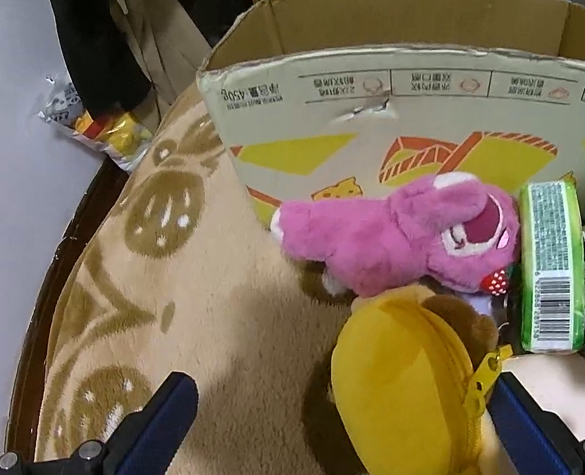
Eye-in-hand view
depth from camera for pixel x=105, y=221 About 0.306 m.
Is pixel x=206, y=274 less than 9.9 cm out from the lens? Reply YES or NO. NO.
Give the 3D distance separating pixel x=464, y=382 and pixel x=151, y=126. About 1.045 m.
